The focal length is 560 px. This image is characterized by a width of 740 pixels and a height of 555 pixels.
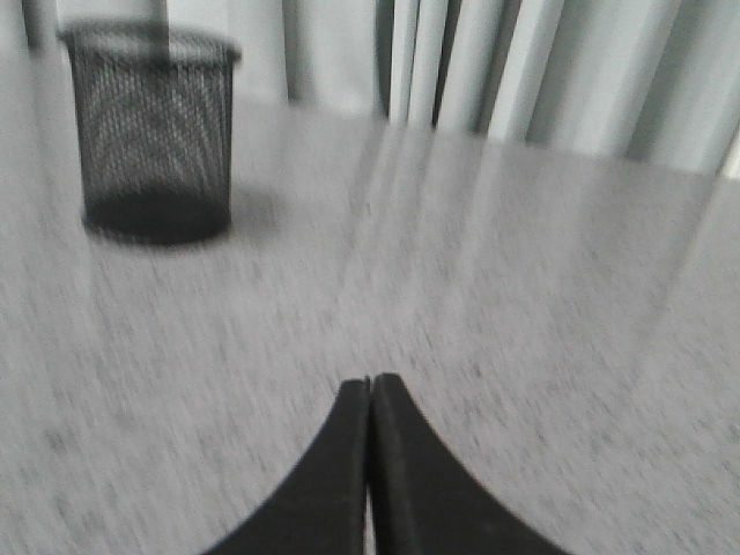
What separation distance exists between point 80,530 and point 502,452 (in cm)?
14.2

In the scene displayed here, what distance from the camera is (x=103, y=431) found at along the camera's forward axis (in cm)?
19.6

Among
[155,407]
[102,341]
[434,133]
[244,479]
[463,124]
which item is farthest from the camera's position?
[463,124]

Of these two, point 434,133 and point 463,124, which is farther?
point 463,124

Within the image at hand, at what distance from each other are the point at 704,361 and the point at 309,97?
0.51 metres

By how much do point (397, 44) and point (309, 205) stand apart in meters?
0.30

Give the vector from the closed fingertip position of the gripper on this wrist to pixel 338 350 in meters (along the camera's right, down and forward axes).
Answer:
(-0.017, 0.007, 0.137)

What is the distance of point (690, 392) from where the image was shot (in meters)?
0.26

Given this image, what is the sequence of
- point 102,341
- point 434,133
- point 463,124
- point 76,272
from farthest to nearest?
point 463,124 → point 434,133 → point 76,272 → point 102,341

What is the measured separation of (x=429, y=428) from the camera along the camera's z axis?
3.58 inches

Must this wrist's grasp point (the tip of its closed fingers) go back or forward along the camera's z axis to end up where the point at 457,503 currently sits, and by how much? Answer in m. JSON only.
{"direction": "back", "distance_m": 0.047}

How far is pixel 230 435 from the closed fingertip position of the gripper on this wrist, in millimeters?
104

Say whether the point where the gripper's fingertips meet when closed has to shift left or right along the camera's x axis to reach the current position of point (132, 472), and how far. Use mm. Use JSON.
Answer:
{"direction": "left", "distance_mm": 78}

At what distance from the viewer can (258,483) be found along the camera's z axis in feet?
0.61

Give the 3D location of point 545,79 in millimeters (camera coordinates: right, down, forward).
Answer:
(190, -207, 633)

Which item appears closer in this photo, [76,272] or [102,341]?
[102,341]

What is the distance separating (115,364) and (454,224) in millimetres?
248

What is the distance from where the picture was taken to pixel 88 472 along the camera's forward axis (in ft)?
0.59

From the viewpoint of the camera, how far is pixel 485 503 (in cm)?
7.0

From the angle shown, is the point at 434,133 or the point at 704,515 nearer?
the point at 704,515

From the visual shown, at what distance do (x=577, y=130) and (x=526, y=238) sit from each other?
12.53 inches

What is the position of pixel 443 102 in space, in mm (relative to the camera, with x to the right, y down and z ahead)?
(79, -188, 654)

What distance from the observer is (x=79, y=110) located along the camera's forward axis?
0.29 metres

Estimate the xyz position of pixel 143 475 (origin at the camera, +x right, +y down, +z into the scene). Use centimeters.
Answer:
(-7.4, 6.7, 18.3)

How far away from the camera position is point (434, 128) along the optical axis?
66.7cm

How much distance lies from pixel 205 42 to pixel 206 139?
0.07 meters

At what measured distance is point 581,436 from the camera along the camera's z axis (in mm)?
227
